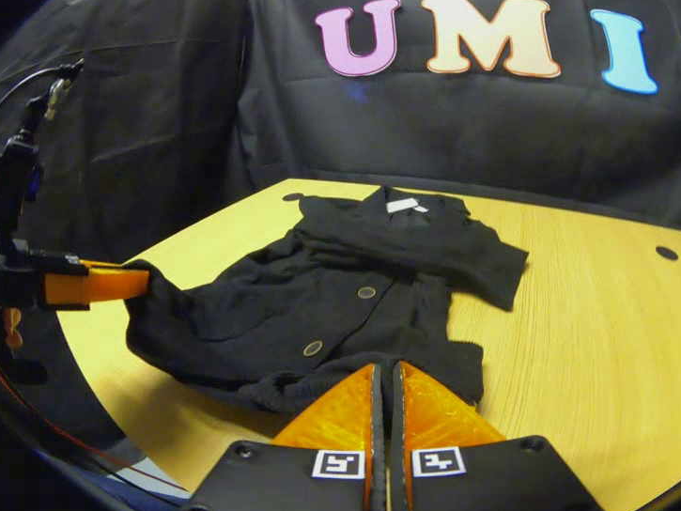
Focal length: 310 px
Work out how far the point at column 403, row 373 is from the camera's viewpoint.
around 126 mm
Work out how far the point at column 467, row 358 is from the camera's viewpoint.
around 236 mm
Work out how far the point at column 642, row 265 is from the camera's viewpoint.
around 307 mm
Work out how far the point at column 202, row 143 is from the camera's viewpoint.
around 956 mm
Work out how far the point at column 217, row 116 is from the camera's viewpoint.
around 954 mm
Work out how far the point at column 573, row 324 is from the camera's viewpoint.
around 257 mm
